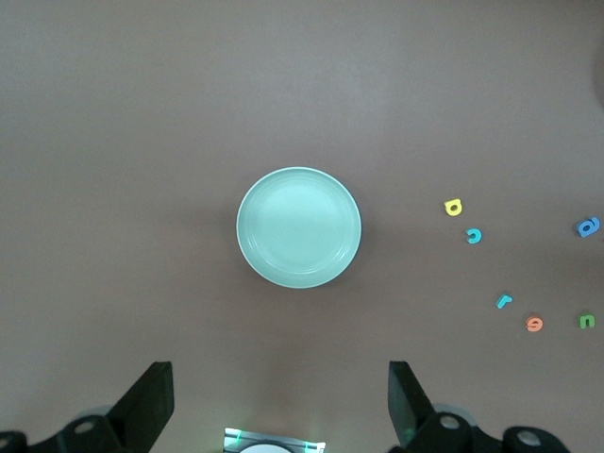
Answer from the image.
Question: How much farther forward along the tool axis is the green plate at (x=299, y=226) than the fingertips?
Answer: 0.442 m.

Question: For a straight-on approach to the green plate, what lateral and vertical repositioning does the gripper need first?
Answer: 0.001 m to the right; 0.030 m up.

